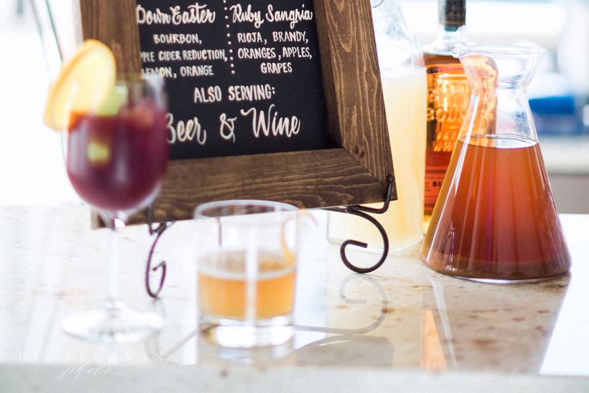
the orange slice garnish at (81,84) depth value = 805 mm.
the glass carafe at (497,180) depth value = 951 mm.
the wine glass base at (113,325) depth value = 844 mm.
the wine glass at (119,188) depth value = 807 mm.
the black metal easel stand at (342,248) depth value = 977 mm.
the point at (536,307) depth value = 911 mm.
